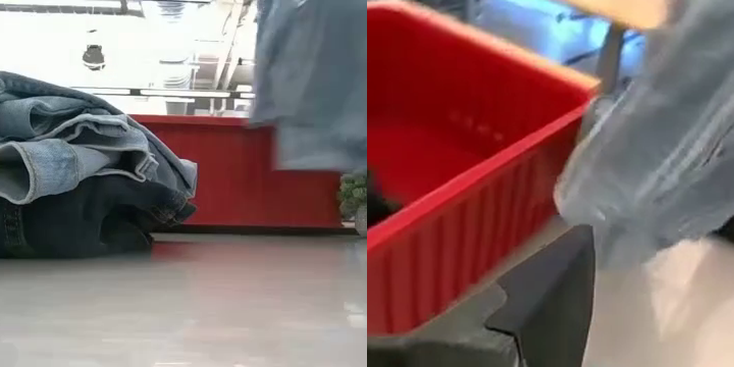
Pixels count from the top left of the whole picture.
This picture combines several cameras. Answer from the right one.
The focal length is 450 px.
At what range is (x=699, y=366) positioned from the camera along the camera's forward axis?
574mm

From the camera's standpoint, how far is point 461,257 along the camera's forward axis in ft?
1.816

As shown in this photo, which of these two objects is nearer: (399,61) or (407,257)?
(407,257)

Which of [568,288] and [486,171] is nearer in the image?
[568,288]

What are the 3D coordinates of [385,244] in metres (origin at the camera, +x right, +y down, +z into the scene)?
(-0.132, 0.050, 0.403)

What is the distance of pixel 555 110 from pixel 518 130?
0.087 metres

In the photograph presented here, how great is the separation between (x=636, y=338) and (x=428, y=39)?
1.880 ft

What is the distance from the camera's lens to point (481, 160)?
32.67 inches

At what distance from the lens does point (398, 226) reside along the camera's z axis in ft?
1.353

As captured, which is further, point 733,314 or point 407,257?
point 733,314

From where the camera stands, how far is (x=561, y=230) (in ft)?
2.495

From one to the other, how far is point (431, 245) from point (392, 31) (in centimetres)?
48.3

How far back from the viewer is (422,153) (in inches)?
32.82

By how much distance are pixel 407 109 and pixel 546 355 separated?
0.852m

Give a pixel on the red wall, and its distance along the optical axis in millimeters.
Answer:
(427, 262), 489 millimeters

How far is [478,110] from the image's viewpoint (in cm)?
78.6

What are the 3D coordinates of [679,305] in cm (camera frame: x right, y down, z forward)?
(19.4, 18.4, 65.7)

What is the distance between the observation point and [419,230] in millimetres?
440
